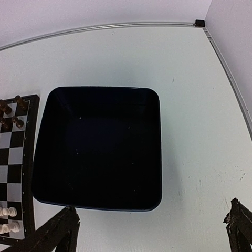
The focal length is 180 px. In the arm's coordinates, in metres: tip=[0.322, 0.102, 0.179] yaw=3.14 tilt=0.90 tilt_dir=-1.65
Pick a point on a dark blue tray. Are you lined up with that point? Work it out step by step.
Dark blue tray: pixel (96, 147)
Spot straight below the gripper: (142, 210)
Offset right in the image: about -0.074 m
Offset up in the image: about 0.099 m
Image right, in the arm's axes = (cos(yaw), sin(yaw)) = (cos(3.14), sin(3.14)) = (-1.000, 0.002)
Image up, in the arm's axes = (-sin(yaw), cos(yaw)) = (-0.002, -1.000)
Move = offset right * image right + offset up * image up = -0.074 * (-1.000, 0.002) + 0.099 * (-0.002, -1.000) = (0.074, -0.099) m
New position = tip + move = (0.322, 0.102) + (0.074, -0.099) = (0.396, 0.003) m
Distance to move = sqrt(0.074^2 + (-0.099)^2) = 0.124 m
Lined up (within 0.02 m)? 0.124 >= 0.02, so no
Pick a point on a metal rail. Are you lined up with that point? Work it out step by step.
Metal rail: pixel (241, 105)
Spot straight below the gripper: (142, 210)
Offset right in the image: about 0.217 m
Offset up in the image: about 0.199 m
Image right, in the arm's axes = (cos(yaw), sin(yaw)) = (cos(3.14), sin(3.14)) = (-1.000, 0.002)
Image up, in the arm's axes = (-sin(yaw), cos(yaw)) = (-0.002, -1.000)
Move = offset right * image right + offset up * image up = 0.217 * (-1.000, 0.002) + 0.199 * (-0.002, -1.000) = (-0.217, -0.199) m
New position = tip + move = (0.322, 0.102) + (-0.217, -0.199) = (0.105, -0.097) m
Distance to move = sqrt((-0.217)^2 + (-0.199)^2) = 0.294 m
Lined up (within 0.02 m)? 0.294 >= 0.02, so no
